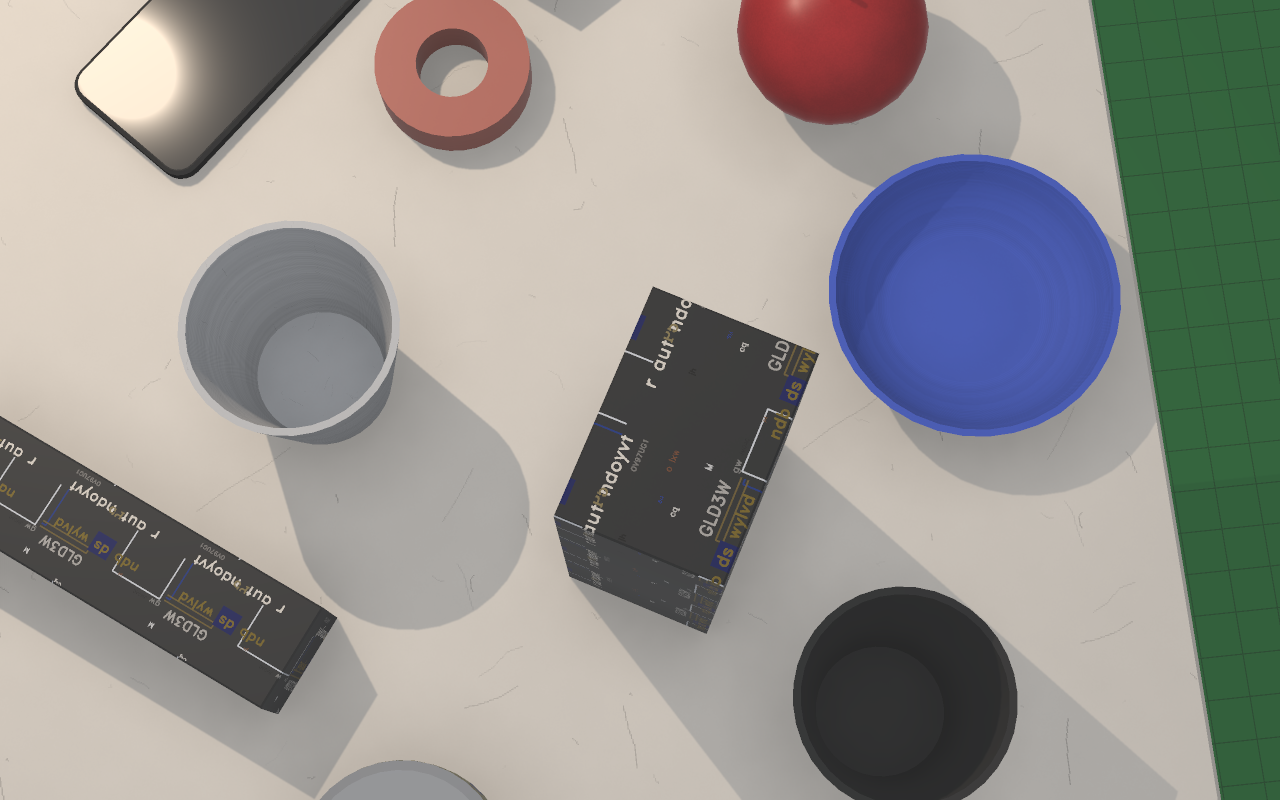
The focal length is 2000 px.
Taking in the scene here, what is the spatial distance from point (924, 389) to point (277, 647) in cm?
29.3

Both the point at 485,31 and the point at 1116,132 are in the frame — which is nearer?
the point at 485,31

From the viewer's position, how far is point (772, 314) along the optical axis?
0.88 m

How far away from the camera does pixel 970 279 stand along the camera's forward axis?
876 mm

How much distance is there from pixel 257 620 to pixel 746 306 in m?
0.25

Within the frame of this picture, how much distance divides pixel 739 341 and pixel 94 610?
324mm

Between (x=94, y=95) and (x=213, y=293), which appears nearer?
(x=213, y=293)

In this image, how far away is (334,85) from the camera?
89.9 centimetres

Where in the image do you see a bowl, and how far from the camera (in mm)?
(974,295), 874 mm

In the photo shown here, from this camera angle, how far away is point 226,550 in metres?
0.81

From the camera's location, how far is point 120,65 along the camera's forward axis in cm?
89.2

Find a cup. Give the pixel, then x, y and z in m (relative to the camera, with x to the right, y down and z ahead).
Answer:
(905, 697), at (0.111, 0.125, 0.838)

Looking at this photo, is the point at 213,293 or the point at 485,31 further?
the point at 485,31

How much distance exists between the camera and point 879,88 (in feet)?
2.76

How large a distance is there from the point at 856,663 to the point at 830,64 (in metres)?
0.25

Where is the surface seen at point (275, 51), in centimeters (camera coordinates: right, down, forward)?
(-16.3, -15.6, 89.3)

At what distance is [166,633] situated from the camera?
2.646 feet

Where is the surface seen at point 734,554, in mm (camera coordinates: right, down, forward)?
(32, 53, 684)

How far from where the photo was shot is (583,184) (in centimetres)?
88.9
